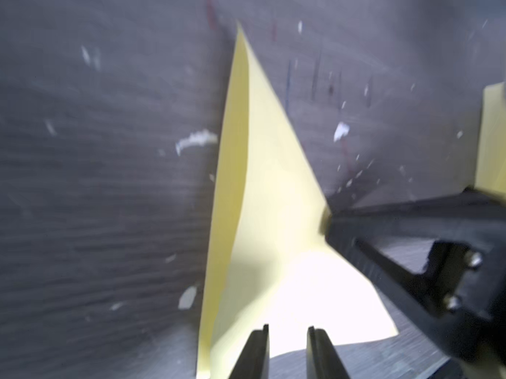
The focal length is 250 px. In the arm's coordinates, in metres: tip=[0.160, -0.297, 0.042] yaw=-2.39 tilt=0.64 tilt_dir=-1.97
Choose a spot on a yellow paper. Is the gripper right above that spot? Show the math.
Yellow paper: at (269, 207)
Going straight down, the gripper lands at: (248, 309)
Offset right in the image ≈ 0.012 m
Offset up in the image ≈ 0.045 m
Image right, in the arm's axes = (cos(yaw), sin(yaw)) = (cos(-2.39), sin(-2.39)) = (-0.731, -0.683)
Image up, in the arm's axes = (-sin(yaw), cos(yaw)) = (0.683, -0.731)
Move = offset right × image right + offset up × image up = 0.012 × (-0.731, -0.683) + 0.045 × (0.683, -0.731) = (0.022, -0.041) m
Target = tip + move = (0.160, -0.297) + (0.022, -0.041) = (0.182, -0.338) m
Distance to move = √(0.022² + (-0.041)²) = 0.047 m
Lined up (within 0.02 m)? 0.047 ≥ 0.02, so no
